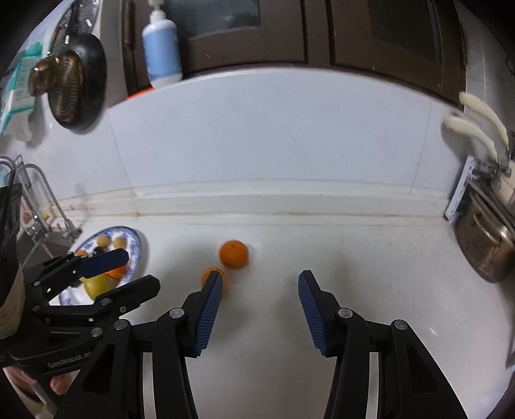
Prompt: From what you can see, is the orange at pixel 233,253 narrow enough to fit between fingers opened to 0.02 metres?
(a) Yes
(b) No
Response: b

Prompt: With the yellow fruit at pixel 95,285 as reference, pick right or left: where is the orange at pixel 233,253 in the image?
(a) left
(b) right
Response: b

